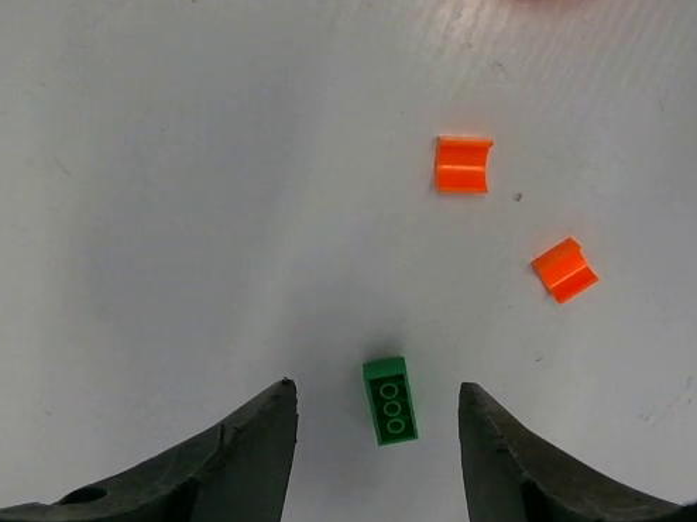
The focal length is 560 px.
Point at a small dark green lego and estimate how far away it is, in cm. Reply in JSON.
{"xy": [388, 390], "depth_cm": 20.5}
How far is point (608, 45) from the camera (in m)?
0.17
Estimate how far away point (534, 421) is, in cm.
22.6
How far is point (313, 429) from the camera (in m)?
0.22
